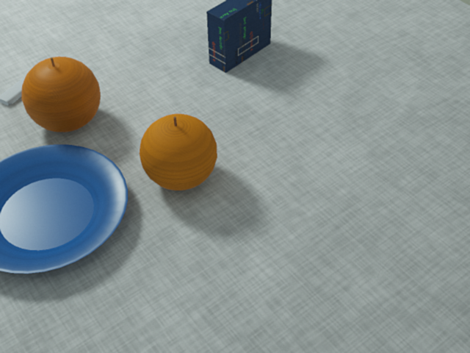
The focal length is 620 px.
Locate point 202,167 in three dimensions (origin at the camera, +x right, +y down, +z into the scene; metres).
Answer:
(-0.031, -0.009, 0.588)

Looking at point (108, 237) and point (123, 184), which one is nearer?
point (108, 237)

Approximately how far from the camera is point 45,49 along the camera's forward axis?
2.594 ft

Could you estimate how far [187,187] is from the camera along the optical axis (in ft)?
1.974

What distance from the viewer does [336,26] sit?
0.816 meters

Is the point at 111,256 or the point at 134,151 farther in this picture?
the point at 134,151

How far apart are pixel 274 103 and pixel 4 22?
15.46 inches

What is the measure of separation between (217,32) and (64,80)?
188 mm

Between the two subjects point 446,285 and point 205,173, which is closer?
point 446,285

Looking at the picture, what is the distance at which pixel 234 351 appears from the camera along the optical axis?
50.5 centimetres

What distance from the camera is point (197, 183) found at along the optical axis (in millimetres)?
601

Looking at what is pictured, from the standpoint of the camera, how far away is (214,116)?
0.700 m

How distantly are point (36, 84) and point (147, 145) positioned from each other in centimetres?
14.4

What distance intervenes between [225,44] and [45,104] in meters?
0.217

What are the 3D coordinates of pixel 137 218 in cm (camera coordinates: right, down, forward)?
(-9.4, 4.1, 60.1)

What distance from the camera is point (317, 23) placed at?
0.823m

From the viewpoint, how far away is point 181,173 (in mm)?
581

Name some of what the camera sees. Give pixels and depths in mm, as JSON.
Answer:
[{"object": "box", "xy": [237, 31], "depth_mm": 726}]
